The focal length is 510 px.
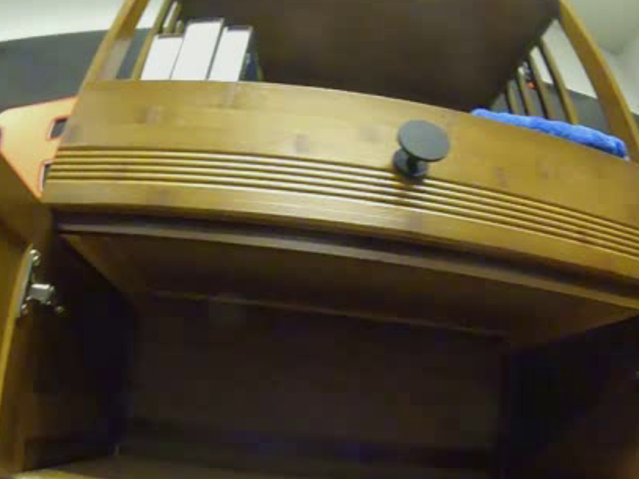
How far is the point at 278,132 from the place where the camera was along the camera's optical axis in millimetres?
394

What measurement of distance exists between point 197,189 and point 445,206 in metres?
0.184

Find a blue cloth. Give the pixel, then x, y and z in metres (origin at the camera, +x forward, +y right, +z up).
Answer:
(551, 127), at (0.473, 0.239, 0.143)

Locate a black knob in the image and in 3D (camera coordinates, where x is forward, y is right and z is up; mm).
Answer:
[419, 148], at (356, 73, 77)

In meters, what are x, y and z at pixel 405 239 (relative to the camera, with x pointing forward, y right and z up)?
(0.366, 0.063, 0.002)

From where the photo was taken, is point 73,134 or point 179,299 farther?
point 179,299

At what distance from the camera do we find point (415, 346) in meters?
0.670

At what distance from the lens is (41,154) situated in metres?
0.804

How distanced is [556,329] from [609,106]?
0.314 meters

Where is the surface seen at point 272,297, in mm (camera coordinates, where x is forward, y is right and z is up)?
(587, -55, -77)

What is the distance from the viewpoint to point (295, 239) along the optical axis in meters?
0.361

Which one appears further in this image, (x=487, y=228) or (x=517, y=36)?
(x=517, y=36)

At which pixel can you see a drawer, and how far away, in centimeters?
(360, 182), 37.8 centimeters

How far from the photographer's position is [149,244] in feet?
1.327

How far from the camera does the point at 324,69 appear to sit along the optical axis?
893mm

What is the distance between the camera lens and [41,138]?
2.697 feet

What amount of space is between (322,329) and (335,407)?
0.392ft

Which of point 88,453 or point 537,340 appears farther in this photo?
point 537,340

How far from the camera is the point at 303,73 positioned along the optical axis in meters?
0.905

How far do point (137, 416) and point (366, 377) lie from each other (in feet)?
1.020
